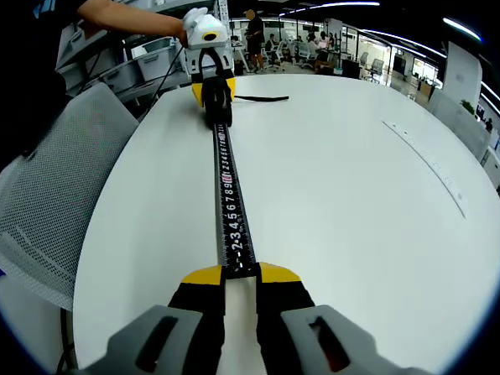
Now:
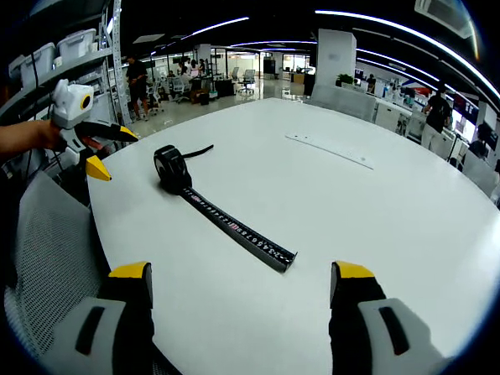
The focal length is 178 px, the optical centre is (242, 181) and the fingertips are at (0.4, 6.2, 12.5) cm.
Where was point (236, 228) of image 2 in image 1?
[226, 182]
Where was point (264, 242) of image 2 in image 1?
[240, 217]
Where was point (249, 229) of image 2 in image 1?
[239, 191]
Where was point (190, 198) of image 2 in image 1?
[216, 134]
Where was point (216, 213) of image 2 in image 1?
[224, 156]
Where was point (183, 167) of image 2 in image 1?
[223, 99]
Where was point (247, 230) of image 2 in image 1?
[235, 190]
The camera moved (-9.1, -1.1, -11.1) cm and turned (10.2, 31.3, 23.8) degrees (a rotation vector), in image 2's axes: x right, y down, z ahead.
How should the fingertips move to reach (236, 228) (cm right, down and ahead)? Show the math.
Match in image 1: (226, 182)
Lens distortion: small
Without the rotation = (226, 182) rotated by (-10.2, -31.3, -23.8) degrees = (122, 250)
Parallax in x = 122 - 236 = -114 px
Pixels from centre = 122 - 242 = -120 px
Depth = (focal length * move right - pixels from centre * move ahead) / parallax = (178 * (-9.1) - (-120) * (-11.1)) / (-114) = (-1619.8 - 1332) / (-114) = -2951.8 / (-114) = 25.9 cm
Right of the camera ≈ -1.0 cm
Down from the camera ≈ 7.0 cm
From the fingertips = (right, down, depth) - fingertips = (-1.0, 7.0, 25.9) - (0.4, 6.2, 12.5) = (-1.4, 0.8, 13.4) cm
Would closing now pinch that exact spot? no
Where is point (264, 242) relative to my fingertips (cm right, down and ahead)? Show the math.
Match in image 1: (240, 217)
Lens distortion: small
Without the rotation = (240, 217) rotated by (-10.2, -31.3, -23.8) degrees = (158, 280)
Parallax in x = 158 - 264 = -106 px
Pixels from centre = 158 - 242 = -84 px
Depth = (focal length * move right - pixels from centre * move ahead) / parallax = (178 * (-9.1) - (-84) * (-11.1)) / (-106) = (-1619.8 - 932.4) / (-106) = -2552.2 / (-106) = 24.1 cm
Right of the camera ≈ 3.1 cm
Down from the camera ≈ 8.6 cm
From the fingertips = (right, down, depth) - fingertips = (3.1, 8.6, 24.1) - (0.4, 6.2, 12.5) = (2.7, 2.4, 11.6) cm
Would closing now pinch that exact spot? no
